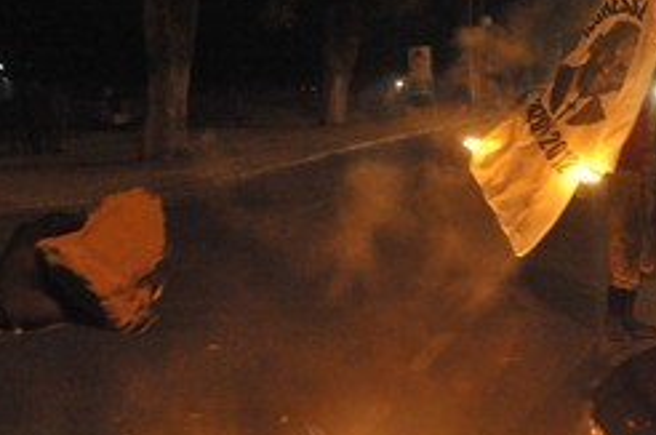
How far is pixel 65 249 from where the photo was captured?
5.71ft

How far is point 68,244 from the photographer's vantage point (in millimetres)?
1746

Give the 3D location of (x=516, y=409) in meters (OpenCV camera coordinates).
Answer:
(1.07, 1.09, 6.68)

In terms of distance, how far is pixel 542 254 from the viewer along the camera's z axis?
39.1ft

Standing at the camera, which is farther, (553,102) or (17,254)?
(553,102)

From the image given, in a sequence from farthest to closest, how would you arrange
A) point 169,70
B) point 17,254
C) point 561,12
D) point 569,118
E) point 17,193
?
point 561,12, point 169,70, point 17,193, point 569,118, point 17,254

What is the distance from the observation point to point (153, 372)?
7.75m

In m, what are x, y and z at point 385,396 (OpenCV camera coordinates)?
(0.34, 1.06, 7.03)

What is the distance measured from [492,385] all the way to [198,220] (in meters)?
8.46

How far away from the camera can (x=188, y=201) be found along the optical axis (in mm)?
17465

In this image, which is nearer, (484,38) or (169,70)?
(169,70)

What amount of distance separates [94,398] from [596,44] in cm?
383

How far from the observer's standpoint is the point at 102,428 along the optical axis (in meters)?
6.61

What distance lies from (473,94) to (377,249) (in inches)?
1505

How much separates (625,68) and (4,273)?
11.5 ft

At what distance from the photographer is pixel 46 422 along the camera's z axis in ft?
22.1

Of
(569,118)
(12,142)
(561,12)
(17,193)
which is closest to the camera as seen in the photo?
(569,118)

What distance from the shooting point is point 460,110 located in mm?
49400

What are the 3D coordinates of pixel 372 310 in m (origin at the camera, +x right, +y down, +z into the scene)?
(0.36, 0.74, 9.50)

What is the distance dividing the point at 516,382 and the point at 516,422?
0.84m

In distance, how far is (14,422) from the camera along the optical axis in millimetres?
6781

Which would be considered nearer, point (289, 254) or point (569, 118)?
point (569, 118)

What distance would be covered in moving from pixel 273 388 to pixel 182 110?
17753 mm
